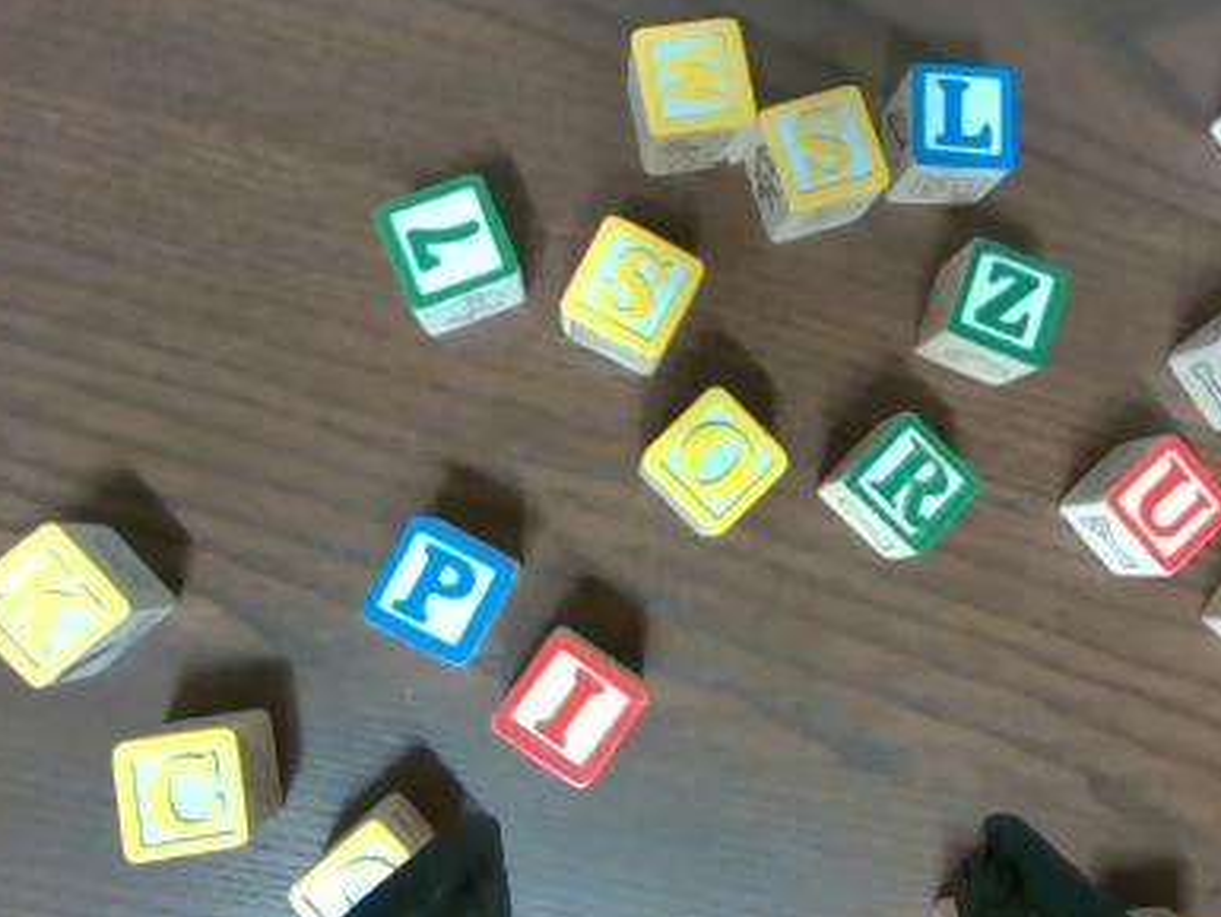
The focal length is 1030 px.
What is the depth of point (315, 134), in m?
0.294
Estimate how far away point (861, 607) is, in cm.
30.9
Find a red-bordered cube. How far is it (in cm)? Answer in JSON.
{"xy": [575, 702], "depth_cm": 26.7}
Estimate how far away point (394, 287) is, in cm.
29.5
